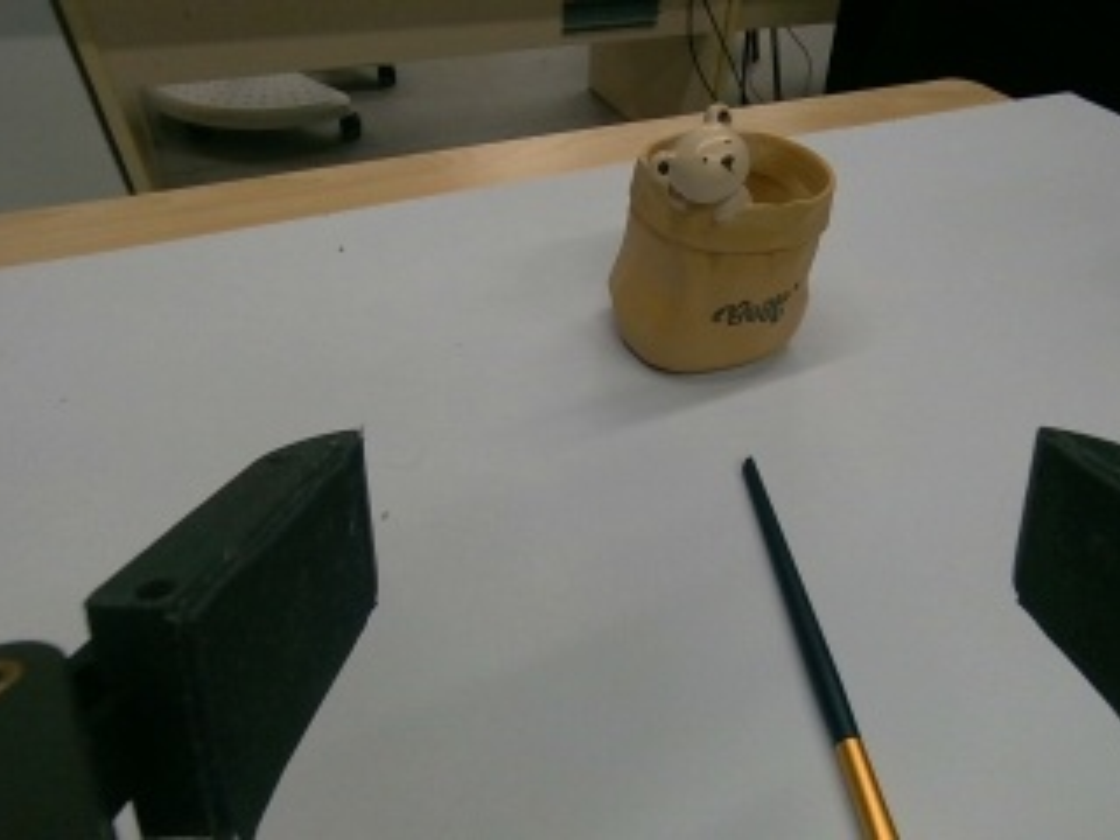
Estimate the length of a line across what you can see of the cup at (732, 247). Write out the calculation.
True size ≈ 7.5 cm
Endpoints: (627, 222), (810, 267)
Size in the image = √((810 - 627)² + (267 - 222)²) = 188 px
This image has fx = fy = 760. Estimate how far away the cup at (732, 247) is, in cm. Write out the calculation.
Distance = focal length · true size / size in the image = 760 · 7.5 / 188 = 30.3 cm
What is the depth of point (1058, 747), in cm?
21.6
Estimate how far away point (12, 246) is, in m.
0.384
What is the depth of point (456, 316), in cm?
34.1
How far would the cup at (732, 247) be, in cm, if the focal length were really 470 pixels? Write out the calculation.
Distance = focal length · true size / size in the image = 470 · 7.5 / 188 = 18.8 cm
